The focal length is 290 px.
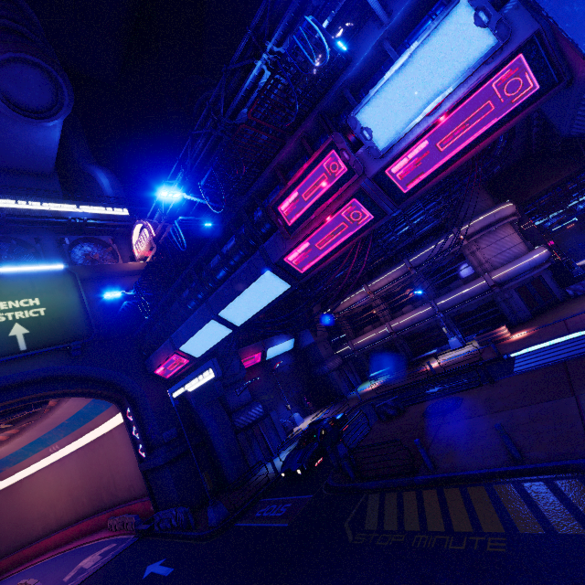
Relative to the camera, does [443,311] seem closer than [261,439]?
No

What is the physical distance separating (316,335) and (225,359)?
1668 centimetres

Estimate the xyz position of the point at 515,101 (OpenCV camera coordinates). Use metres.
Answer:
(5.64, -4.81, 7.39)

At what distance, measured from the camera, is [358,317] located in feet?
109

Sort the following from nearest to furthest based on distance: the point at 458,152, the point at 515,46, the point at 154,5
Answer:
the point at 515,46 < the point at 458,152 < the point at 154,5

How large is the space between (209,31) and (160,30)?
44.9 ft

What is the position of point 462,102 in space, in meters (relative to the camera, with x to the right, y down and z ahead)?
(4.37, -4.89, 7.54)

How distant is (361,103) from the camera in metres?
8.41

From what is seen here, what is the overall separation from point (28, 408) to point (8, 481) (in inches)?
827

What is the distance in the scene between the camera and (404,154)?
8586 mm

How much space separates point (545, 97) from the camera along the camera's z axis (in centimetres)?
721

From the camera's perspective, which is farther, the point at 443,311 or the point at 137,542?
the point at 443,311

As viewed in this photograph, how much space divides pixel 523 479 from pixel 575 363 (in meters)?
7.66

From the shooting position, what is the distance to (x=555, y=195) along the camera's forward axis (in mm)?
29734

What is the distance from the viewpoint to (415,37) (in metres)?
7.99

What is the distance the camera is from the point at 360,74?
9219 mm

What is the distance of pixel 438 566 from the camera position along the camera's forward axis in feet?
22.3

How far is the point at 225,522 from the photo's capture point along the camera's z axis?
575 inches

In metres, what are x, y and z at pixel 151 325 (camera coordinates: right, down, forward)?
(-10.29, 2.43, 21.31)

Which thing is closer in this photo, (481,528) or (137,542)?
(481,528)

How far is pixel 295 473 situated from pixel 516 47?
1816cm

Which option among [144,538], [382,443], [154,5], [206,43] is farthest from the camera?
[206,43]

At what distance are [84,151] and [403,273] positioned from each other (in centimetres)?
4115
